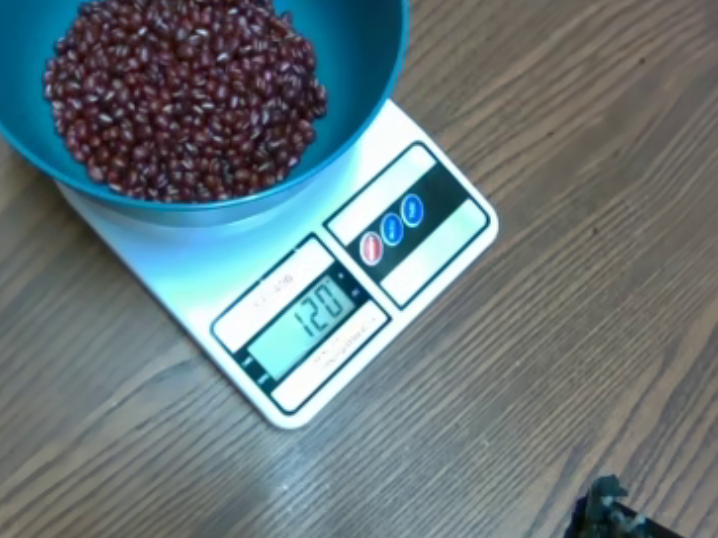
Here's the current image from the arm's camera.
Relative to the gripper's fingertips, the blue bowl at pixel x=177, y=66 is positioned 42 mm to the left, 41 mm up and 224 mm forward.
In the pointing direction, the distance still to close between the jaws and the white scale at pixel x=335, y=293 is 200 mm.
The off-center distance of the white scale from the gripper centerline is 29 mm to the right.
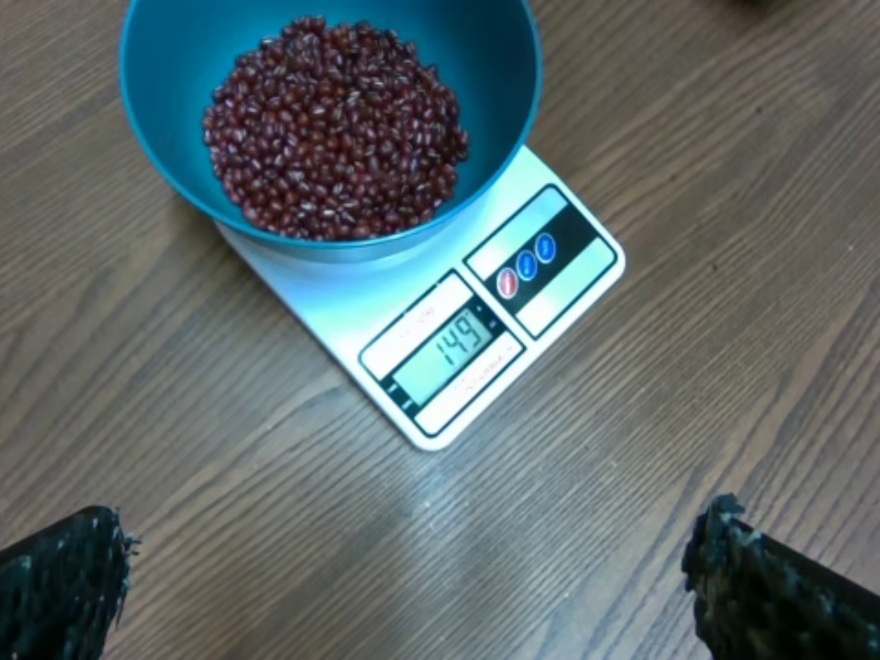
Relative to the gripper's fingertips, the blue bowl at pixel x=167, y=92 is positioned 107 mm to the left, 53 mm up and 203 mm forward.
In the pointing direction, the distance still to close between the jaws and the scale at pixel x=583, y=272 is 224 mm.
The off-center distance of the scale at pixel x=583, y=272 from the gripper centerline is 88 mm to the right.
